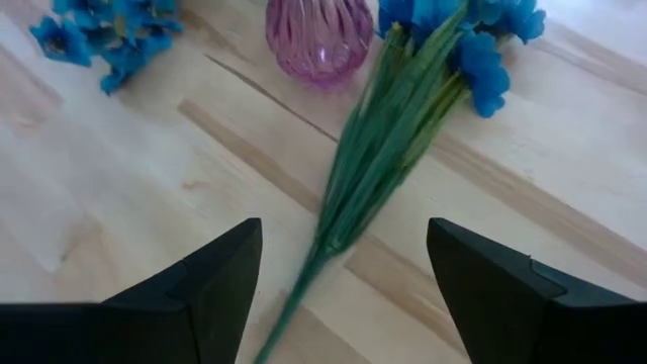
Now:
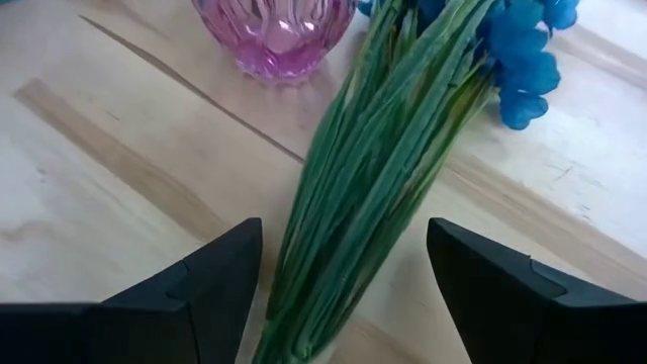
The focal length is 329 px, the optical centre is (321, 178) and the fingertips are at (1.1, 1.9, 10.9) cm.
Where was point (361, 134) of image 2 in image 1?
[368, 130]
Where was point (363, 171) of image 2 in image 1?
[372, 151]
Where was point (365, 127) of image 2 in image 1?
[371, 126]
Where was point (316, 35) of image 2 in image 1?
[344, 66]
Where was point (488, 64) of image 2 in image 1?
[462, 74]
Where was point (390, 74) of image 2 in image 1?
[390, 89]
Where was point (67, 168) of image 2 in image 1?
[210, 151]
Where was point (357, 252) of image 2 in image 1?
[363, 197]
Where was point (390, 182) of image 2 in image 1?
[386, 159]
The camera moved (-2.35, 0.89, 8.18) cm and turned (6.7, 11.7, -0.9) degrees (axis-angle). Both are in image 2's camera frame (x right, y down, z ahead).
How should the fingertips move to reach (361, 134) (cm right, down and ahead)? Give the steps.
In image 1: (368, 130)
Lens distortion: small
With the camera's turn undone = (368, 130) rotated by (-6.7, -11.7, 0.9) degrees = (301, 169)
Parallax in x = 301 - 361 = -60 px
Pixels from centre = 301 - 321 = -20 px
Depth = (focal length * move right - pixels from centre * move ahead) / parallax = (329 * (-2.35) - (-20) * 8.18) / (-60) = (-773.15 - (-163.6)) / (-60) = -609.55 / (-60) = 10.2 cm
Right of the camera = (x - centre x) * depth / focal length = (361 - 321) * 10.2 / 329 = 1.2 cm
Down from the camera = (y - centre y) * depth / focal length = (134 - 178) * 10.2 / 329 = -1.4 cm
Offset = (right, down, depth) - fingertips = (1.2, -1.4, 10.2) - (1.1, 1.9, 10.9) = (0.1, -3.3, -0.7) cm
Between the fingers? no
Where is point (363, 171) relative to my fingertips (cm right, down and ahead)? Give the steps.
In image 1: (372, 151)
Lens distortion: small
With the camera's turn undone = (372, 151) rotated by (-6.7, -11.7, 0.9) degrees = (304, 190)
Parallax in x = 304 - 363 = -59 px
Pixels from centre = 304 - 321 = -17 px
Depth = (focal length * move right - pixels from centre * move ahead) / parallax = (329 * (-2.35) - (-17) * 8.18) / (-59) = (-773.15 - (-139.06)) / (-59) = -634.09 / (-59) = 10.7 cm
Right of the camera = (x - centre x) * depth / focal length = (363 - 321) * 10.7 / 329 = 1.4 cm
Down from the camera = (y - centre y) * depth / focal length = (171 - 178) * 10.7 / 329 = -0.2 cm
Offset = (right, down, depth) - fingertips = (1.4, -0.2, 10.7) - (1.1, 1.9, 10.9) = (0.3, -2.1, -0.2) cm
Between the fingers? no
